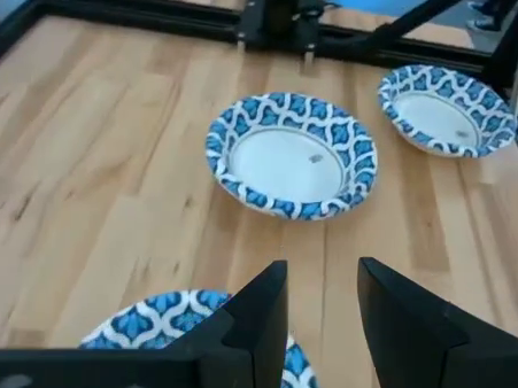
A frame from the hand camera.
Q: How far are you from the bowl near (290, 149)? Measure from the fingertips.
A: 34.5 centimetres
